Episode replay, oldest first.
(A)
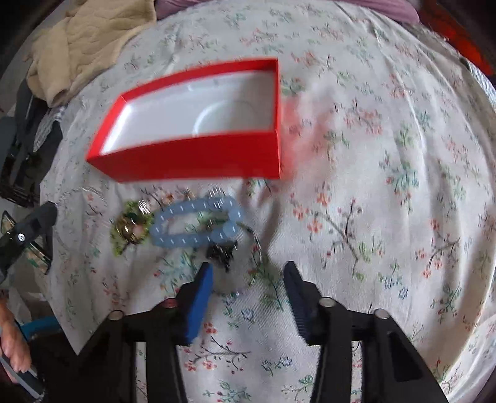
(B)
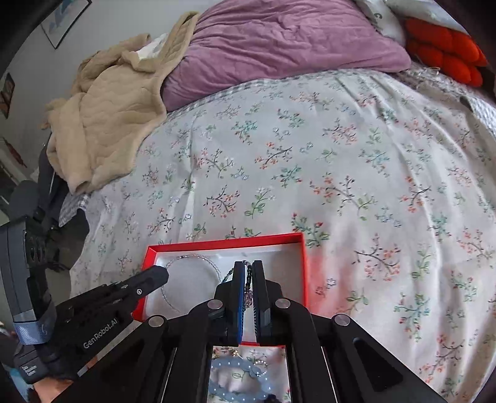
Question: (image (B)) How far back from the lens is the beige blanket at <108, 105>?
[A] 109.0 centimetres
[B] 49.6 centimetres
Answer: [B] 49.6 centimetres

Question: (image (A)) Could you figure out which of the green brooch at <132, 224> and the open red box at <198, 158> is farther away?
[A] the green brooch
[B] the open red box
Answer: [A] the green brooch

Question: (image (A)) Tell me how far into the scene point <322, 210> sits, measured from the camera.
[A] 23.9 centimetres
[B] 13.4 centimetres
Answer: [B] 13.4 centimetres

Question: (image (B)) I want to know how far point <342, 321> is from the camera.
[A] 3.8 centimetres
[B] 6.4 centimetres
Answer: [B] 6.4 centimetres

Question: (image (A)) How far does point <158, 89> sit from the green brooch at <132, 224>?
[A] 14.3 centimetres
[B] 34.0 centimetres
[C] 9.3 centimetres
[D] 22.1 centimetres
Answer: [A] 14.3 centimetres

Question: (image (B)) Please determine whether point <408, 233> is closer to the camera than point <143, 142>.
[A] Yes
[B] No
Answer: [A] Yes

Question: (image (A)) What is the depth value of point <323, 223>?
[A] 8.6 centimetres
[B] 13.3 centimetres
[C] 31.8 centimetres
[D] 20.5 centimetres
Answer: [B] 13.3 centimetres

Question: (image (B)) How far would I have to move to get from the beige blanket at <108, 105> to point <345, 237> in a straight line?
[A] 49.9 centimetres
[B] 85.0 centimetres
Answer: [B] 85.0 centimetres

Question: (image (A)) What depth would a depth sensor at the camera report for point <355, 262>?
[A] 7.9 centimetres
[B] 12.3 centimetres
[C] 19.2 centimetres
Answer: [B] 12.3 centimetres

